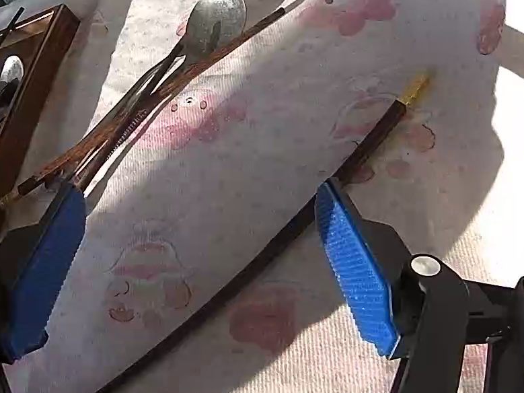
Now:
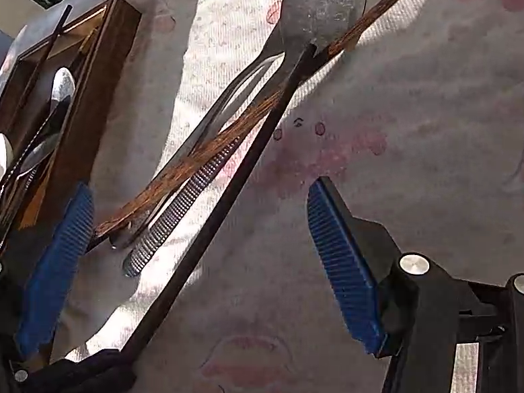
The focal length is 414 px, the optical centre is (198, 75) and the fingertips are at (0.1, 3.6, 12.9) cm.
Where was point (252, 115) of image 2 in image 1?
[158, 95]
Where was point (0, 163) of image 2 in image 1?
out of view
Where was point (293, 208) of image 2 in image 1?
[182, 157]
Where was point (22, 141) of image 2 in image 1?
out of view
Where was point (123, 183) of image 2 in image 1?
[57, 144]
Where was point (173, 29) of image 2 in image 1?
[106, 35]
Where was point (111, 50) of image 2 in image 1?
[54, 47]
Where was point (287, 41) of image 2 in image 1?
[188, 48]
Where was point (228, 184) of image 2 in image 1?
[137, 141]
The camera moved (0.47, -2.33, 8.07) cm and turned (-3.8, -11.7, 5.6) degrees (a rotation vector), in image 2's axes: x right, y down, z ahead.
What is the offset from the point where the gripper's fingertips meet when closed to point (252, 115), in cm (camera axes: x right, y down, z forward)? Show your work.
In image 1: (158, 95)
Lens distortion: small
With the camera's turn undone = (158, 95) rotated by (3.8, 11.7, -5.6) degrees = (244, 67)
Shift in y = 67 - 115 = -48 px
Pixels from centre = 67 - 75 = -8 px
Depth = (focal length · move down - pixels from centre · move ahead) / shift = (414 · (-2.33) - (-8) · 8.07) / (-48) = (-964.62 - (-64.56)) / (-48) = -900.06 / (-48) = 18.8 cm
Right of the camera = (x - centre x) · depth / focal length = (252 - 198) · 18.8 / 414 = 2.5 cm
Down from the camera = (y - centre y) · depth / focal length = (115 - 75) · 18.8 / 414 = 1.8 cm
From the fingertips = (right, down, depth) - fingertips = (2.5, 1.8, 18.8) - (0.1, 3.6, 12.9) = (2.4, -1.8, 5.9) cm
Between the fingers? no
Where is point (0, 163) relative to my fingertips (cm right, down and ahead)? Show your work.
In image 1: out of view, so can't triangulate
Depth by eye ≈ 31.3 cm
Right of the camera ≈ -16.7 cm
Down from the camera ≈ 7.3 cm
From the fingertips = (right, down, depth) - fingertips = (-16.7, 7.3, 31.3) - (0.1, 3.6, 12.9) = (-16.8, 3.7, 18.4) cm
Between the fingers? no
